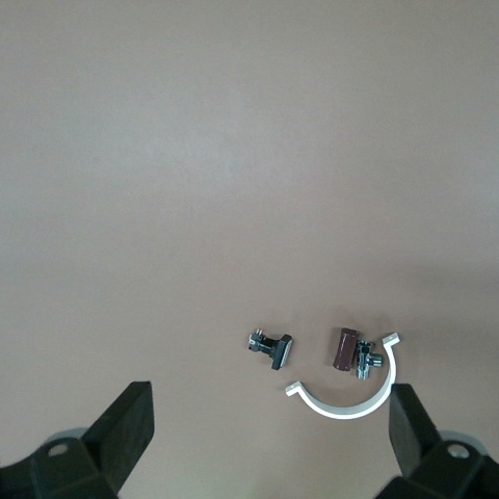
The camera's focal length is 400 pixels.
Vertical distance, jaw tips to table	46.8 centimetres.
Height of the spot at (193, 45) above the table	0.0 centimetres.
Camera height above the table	62.1 centimetres.
